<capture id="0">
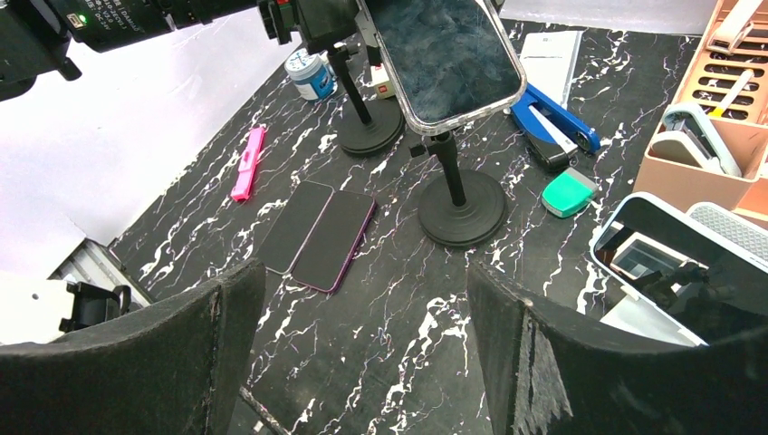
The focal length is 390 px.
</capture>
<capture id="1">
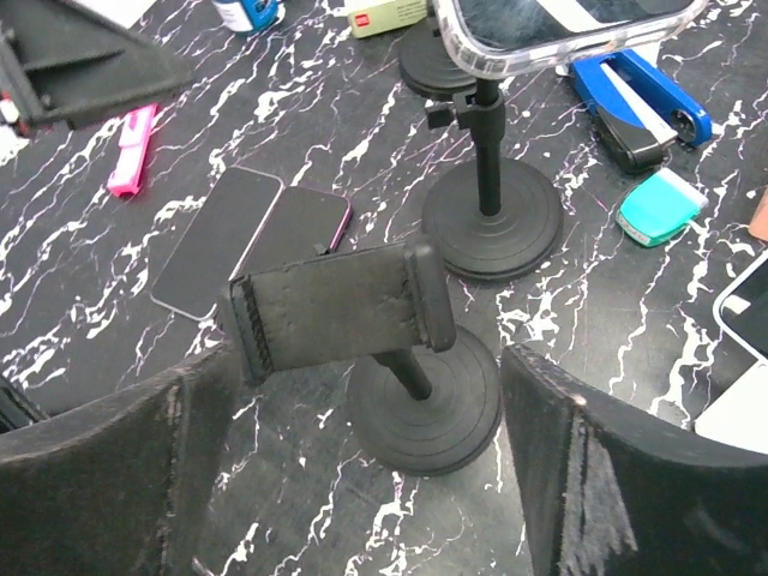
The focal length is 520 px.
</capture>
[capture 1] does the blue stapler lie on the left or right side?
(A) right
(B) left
(A)
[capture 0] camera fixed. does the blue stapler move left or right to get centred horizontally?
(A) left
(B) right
(A)
